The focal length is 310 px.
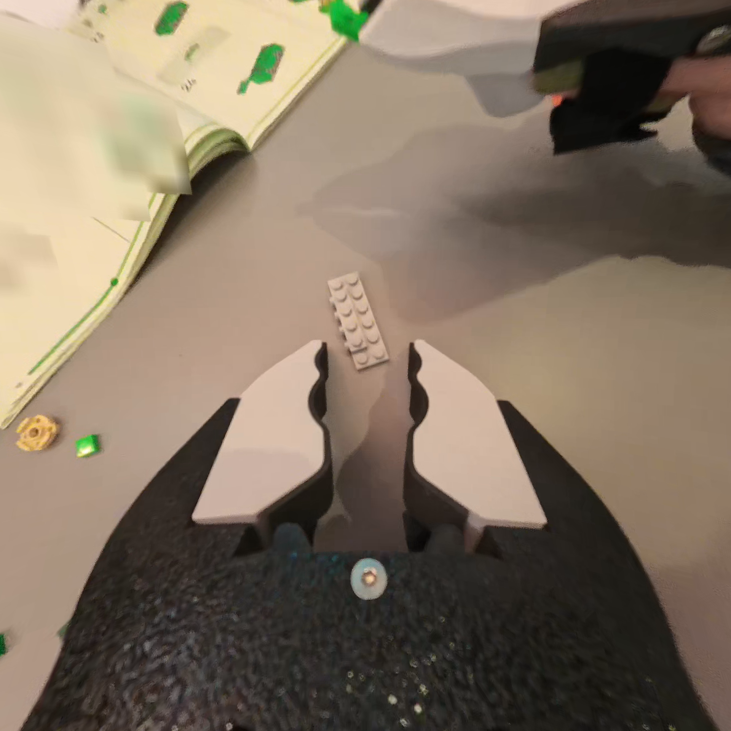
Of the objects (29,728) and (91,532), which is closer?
(29,728)

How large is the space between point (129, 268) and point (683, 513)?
0.906 ft

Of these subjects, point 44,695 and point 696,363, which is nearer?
point 44,695

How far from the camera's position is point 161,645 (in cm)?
4.3

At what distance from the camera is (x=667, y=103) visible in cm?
11.2

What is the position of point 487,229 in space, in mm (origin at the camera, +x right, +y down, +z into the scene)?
(64, -72, 161)

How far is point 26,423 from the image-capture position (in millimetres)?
142

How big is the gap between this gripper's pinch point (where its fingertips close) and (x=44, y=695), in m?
0.12

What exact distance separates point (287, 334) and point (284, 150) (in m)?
0.11

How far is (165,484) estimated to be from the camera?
2.68 inches

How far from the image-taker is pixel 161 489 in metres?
0.07

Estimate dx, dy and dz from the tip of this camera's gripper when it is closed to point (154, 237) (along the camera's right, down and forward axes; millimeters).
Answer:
(-110, -58, 15)

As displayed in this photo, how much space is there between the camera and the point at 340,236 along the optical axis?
0.540ft

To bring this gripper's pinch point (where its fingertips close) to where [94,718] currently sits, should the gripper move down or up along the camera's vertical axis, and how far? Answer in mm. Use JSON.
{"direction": "down", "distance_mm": 51}

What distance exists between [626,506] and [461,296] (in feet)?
0.37

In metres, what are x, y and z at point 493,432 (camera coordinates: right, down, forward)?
(0.035, 0.018, 0.082)

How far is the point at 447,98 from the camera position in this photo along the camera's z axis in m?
0.18

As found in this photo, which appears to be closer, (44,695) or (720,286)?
(44,695)

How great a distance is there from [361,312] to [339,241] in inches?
1.71

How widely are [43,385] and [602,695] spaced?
223 mm

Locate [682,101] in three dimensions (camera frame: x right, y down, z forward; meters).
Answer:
(0.180, -0.150, 0.174)

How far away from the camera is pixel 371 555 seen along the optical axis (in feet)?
0.17

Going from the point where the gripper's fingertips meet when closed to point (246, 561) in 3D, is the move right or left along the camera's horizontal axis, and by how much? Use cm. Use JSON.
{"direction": "left", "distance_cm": 2.0}

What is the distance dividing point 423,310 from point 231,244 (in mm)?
110

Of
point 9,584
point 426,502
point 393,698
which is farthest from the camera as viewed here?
point 9,584

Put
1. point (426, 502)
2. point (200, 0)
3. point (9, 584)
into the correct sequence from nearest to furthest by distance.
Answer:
point (426, 502) → point (9, 584) → point (200, 0)

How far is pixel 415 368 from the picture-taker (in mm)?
116
